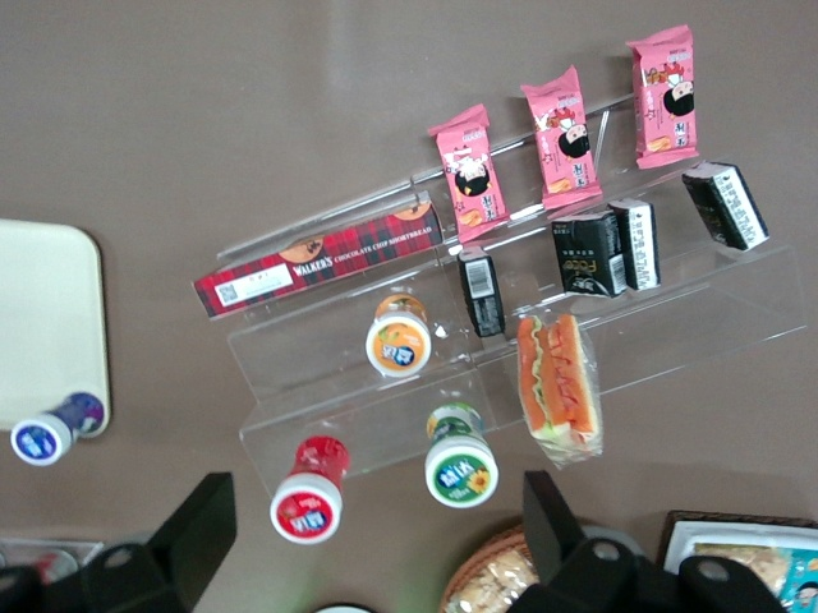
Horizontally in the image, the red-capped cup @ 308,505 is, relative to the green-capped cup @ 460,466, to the left.
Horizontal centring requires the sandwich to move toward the left.
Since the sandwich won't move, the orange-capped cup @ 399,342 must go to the right in the image to meet it.
